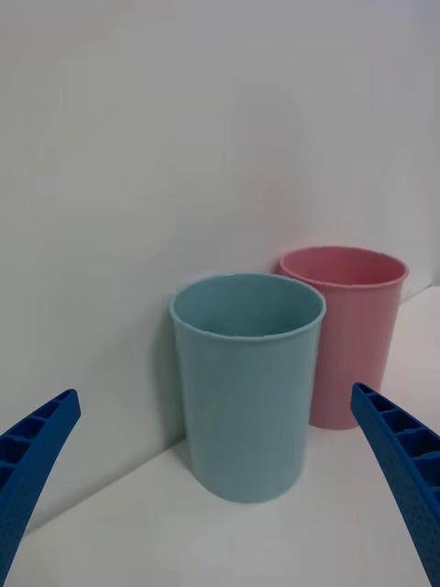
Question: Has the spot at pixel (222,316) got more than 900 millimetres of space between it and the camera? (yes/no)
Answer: no

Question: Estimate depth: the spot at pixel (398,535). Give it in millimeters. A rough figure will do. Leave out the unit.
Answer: 367

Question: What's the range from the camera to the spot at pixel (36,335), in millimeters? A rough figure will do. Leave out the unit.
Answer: 345

